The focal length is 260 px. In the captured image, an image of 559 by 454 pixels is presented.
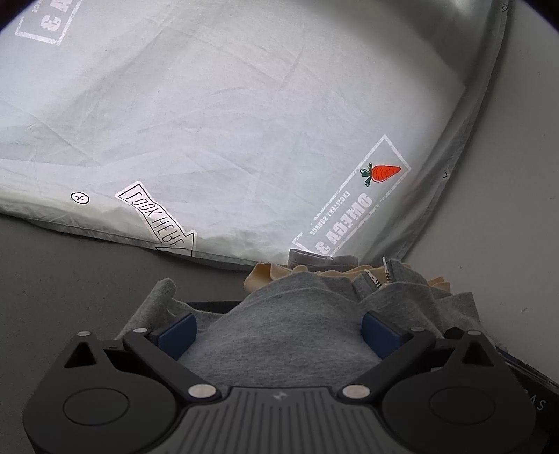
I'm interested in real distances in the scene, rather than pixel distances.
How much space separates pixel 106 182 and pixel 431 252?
0.464 meters

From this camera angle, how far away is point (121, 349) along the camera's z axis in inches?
3.15

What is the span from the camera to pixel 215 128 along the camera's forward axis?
264mm

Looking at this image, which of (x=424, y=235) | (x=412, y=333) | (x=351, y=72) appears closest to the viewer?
(x=412, y=333)

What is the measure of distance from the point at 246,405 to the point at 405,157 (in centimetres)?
40.2

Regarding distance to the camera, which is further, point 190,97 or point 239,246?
point 239,246

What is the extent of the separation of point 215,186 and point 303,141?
4.92 inches

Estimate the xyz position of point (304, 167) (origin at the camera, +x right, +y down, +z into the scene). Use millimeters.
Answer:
(32, -115, 330)

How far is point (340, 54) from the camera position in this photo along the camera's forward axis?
0.230 metres

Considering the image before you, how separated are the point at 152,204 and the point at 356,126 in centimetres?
28.8

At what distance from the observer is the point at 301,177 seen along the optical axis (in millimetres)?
340

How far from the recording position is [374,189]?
38.1 centimetres

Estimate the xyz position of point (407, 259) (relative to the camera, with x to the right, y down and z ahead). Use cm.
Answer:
(20.7, 0.9, 39.0)

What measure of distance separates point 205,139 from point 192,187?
0.067 m

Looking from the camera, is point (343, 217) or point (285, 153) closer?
point (285, 153)

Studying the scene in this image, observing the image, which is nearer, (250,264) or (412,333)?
(412,333)

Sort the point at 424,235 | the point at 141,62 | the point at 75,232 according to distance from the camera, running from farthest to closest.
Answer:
the point at 424,235, the point at 75,232, the point at 141,62

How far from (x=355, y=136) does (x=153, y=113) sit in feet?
0.827

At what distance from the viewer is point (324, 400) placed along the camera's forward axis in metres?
0.057

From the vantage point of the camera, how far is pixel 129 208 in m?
0.311

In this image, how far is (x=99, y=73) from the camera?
0.172 metres

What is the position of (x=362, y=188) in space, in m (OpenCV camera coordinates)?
(0.125, -0.100, 0.376)

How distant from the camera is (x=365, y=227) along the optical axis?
42.4cm
